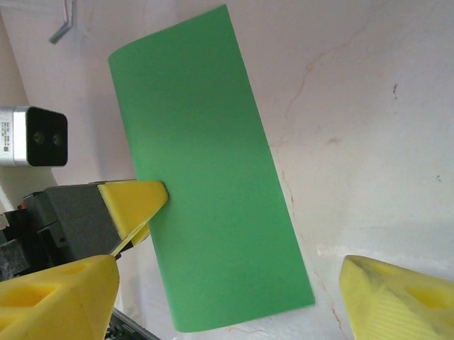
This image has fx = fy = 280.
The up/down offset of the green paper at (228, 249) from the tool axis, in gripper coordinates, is 6.1 cm down.
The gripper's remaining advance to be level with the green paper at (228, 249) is 7.6 cm.
